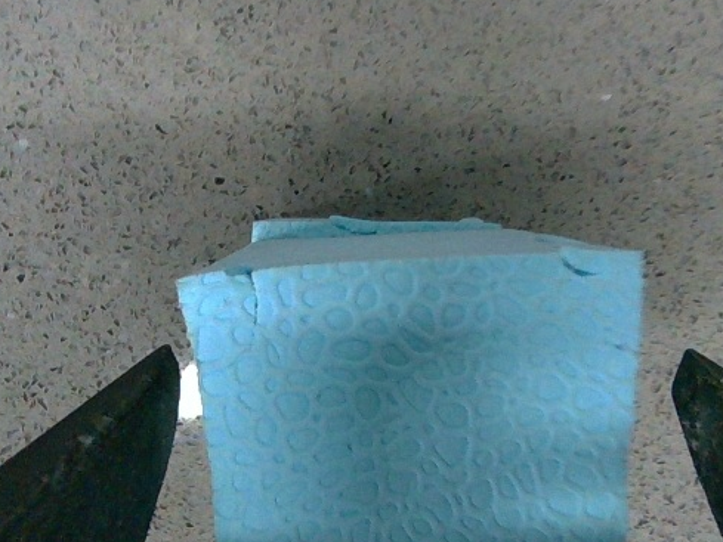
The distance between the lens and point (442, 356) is 7.6 cm.
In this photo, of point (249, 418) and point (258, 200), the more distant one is point (258, 200).
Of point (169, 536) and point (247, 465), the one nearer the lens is point (247, 465).
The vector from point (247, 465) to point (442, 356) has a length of 2.8 cm.
